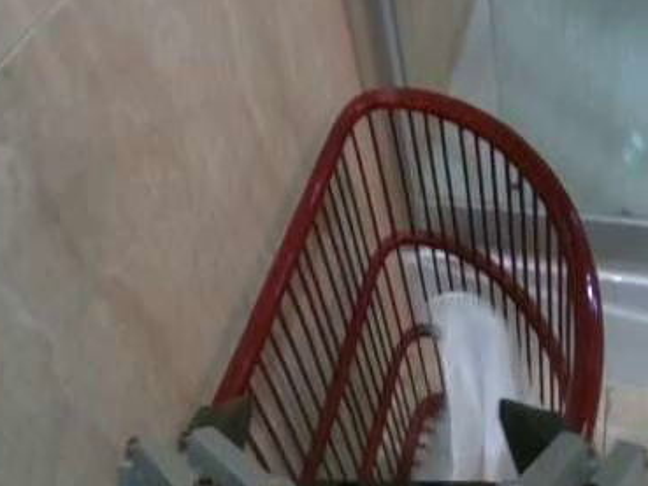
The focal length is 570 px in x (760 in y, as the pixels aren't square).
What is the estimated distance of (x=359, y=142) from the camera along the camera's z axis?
501 mm

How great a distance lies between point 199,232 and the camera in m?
0.39

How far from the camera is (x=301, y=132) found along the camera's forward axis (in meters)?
0.48

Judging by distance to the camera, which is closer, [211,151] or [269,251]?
[211,151]

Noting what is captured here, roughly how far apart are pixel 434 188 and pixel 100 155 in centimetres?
28.1

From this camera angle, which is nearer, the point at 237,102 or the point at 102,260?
the point at 102,260

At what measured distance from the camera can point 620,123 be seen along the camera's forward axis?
0.51 m

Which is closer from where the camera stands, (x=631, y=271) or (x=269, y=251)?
(x=269, y=251)

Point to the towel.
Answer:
[473, 360]

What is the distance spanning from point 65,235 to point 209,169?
0.369 ft

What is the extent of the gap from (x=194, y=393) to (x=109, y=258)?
10.9 cm

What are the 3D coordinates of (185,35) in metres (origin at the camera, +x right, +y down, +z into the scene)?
(-0.085, -0.096, 0.354)

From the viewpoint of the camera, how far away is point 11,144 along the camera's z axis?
26.7cm

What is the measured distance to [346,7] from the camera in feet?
1.71

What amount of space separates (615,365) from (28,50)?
609 mm

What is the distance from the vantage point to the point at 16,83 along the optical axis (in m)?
0.27

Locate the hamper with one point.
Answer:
(482, 125)

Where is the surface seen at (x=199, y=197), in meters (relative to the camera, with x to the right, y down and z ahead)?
(-0.082, -0.023, 0.383)

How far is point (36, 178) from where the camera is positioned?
28.0cm
